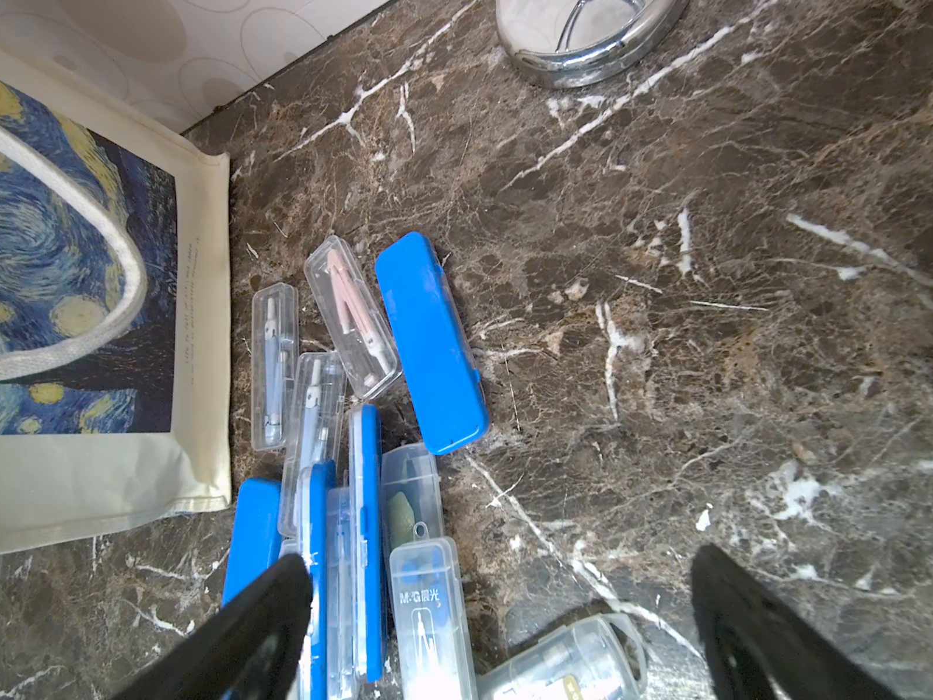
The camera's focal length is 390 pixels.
> If you push the marble sideways from its left side, as seen from the camera, does it move away from the gripper or toward the gripper?
away from the gripper
> If you read the photo like a line of Hebrew text, does the case at <276, 300> come before or after the middle?
after
> If the marble were moved to the opposite side of the gripper, would it then be to the right of the gripper from the camera's view?
no
